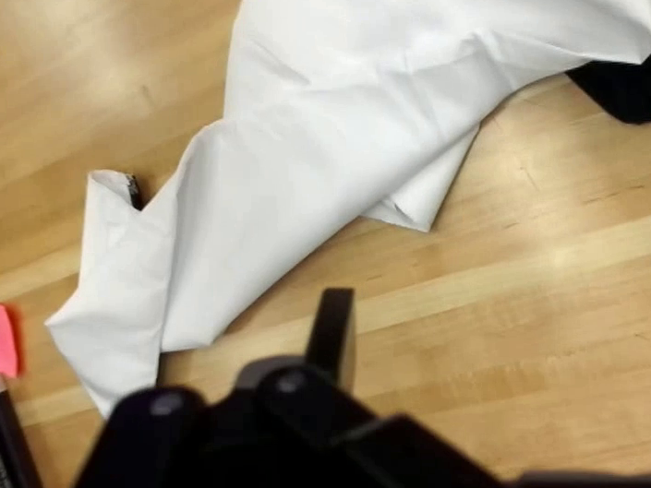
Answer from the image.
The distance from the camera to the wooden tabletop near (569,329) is 484 millimetres.
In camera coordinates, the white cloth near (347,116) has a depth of 504 millimetres.
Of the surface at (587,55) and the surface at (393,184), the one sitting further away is the surface at (393,184).
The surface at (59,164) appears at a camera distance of 681 millimetres.
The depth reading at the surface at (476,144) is 495 millimetres.
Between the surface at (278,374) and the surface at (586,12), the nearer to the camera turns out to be the surface at (278,374).
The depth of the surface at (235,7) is 569 millimetres.
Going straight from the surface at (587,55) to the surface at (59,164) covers 504 millimetres.
